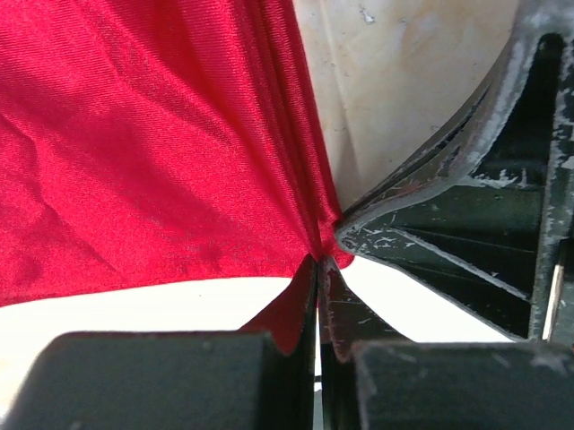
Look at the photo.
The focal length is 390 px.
Okay, pixel (451, 21) versus pixel (532, 26): which one's closer to the camera? Reply in plain English.
Answer:
Between pixel (451, 21) and pixel (532, 26), the one more in the foreground is pixel (532, 26).
Okay, pixel (103, 219) versus pixel (259, 150): which one's closer to the camera? Reply in plain English.
Answer:
Between pixel (103, 219) and pixel (259, 150), the one more in the foreground is pixel (259, 150).
Okay, pixel (566, 227) versus pixel (436, 105): which one's closer to the camera? Reply in plain English.
Answer:
Between pixel (566, 227) and pixel (436, 105), the one more in the foreground is pixel (566, 227).
